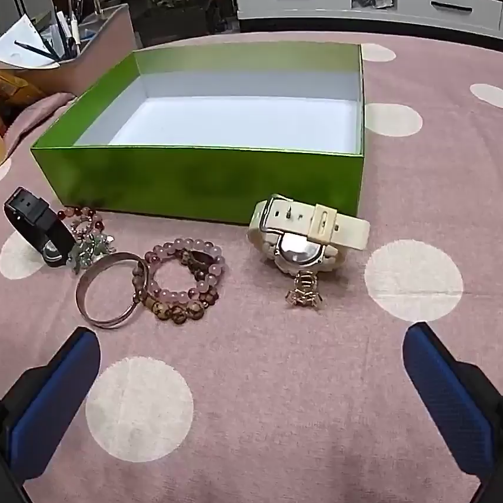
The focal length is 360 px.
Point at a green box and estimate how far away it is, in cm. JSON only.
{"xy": [195, 130], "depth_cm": 37.9}
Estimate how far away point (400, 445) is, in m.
0.161
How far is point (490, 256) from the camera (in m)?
0.234
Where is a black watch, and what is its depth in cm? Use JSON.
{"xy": [28, 212], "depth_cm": 24.0}
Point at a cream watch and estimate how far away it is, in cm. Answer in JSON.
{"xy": [296, 228], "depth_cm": 20.5}
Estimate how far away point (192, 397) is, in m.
0.196
